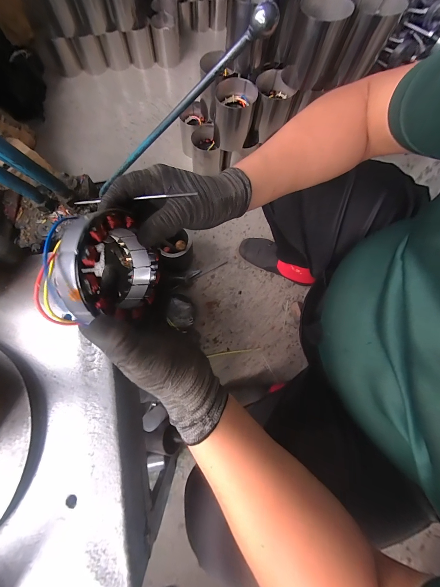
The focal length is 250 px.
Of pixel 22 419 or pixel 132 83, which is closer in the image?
pixel 22 419

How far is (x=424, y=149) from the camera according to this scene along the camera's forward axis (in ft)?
0.939

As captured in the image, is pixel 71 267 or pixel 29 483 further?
pixel 29 483

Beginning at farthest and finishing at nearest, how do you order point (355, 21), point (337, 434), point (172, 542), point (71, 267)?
point (172, 542)
point (355, 21)
point (337, 434)
point (71, 267)

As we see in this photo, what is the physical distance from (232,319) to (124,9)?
1310mm

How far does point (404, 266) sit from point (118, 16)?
4.539 ft

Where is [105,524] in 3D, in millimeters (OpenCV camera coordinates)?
(-143, 271, 336)

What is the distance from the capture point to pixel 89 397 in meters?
0.358

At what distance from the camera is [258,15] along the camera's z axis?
0.738ft

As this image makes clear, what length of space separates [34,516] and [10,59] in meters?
1.521

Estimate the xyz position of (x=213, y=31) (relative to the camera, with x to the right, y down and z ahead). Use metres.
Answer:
(-0.043, -1.372, 1.127)

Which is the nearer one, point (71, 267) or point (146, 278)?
point (71, 267)

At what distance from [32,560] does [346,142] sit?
2.079 ft

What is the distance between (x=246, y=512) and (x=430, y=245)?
30.3 centimetres

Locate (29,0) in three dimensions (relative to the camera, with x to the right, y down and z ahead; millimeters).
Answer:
(-746, -1150, 757)

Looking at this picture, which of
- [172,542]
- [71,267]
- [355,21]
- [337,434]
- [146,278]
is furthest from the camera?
[172,542]

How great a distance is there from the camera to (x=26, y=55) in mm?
880

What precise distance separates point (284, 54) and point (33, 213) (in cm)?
87.0

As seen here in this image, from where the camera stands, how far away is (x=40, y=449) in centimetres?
33.9

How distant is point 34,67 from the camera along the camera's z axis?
0.919m

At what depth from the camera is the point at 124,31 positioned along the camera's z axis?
0.894 meters

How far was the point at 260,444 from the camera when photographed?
284 millimetres

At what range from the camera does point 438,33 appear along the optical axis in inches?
27.02
